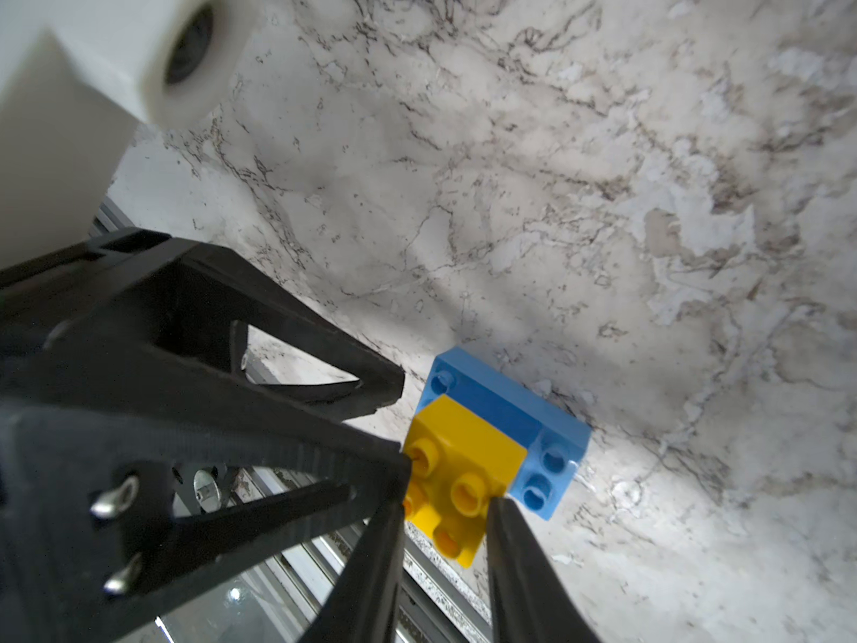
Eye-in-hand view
Quick check: fingertips to the yellow brick at (x=467, y=461), along the approach axis, how far?
0.9 centimetres.
Quick check: fingertips to the long light blue lego brick at (x=553, y=436), along the approach axis, how far?
A. 6.4 centimetres B. 3.2 centimetres
B. 3.2 centimetres
Is the long light blue lego brick at (x=553, y=436) to your left, gripper-wise?
A. No B. Yes
A. No
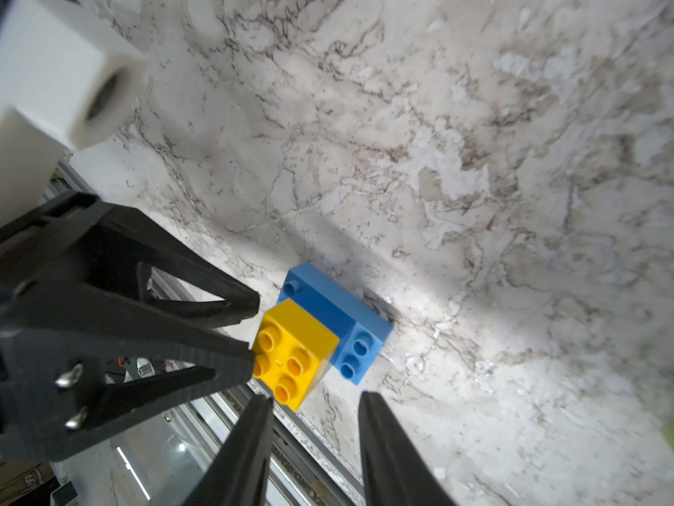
Quick check: fingertips to the yellow brick, along the approach axis, how far?
A. 8.7 centimetres B. 2.9 centimetres C. 1.6 centimetres D. 5.0 centimetres
B. 2.9 centimetres
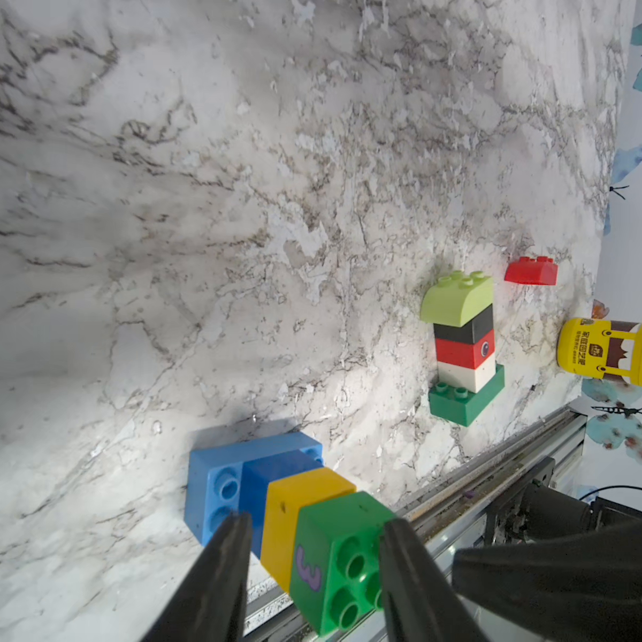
Quick check: fingertips to the lime brick at (x=458, y=297), along the approach axis, how far?
A. 25.7 centimetres B. 16.7 centimetres
B. 16.7 centimetres
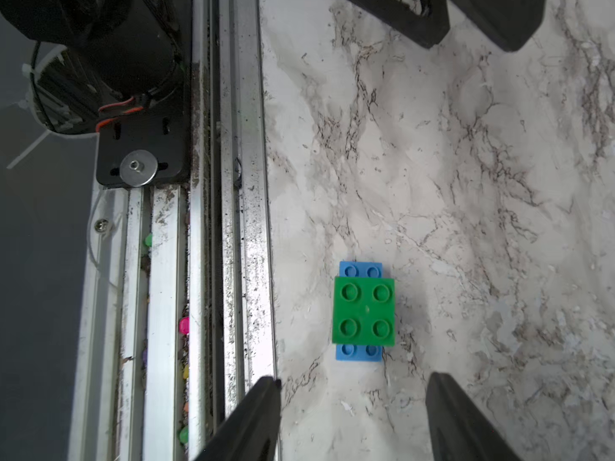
Quick check: fingertips to the green base brick, along the approach axis, how far?
A. 1.9 centimetres B. 3.2 centimetres C. 5.5 centimetres
C. 5.5 centimetres
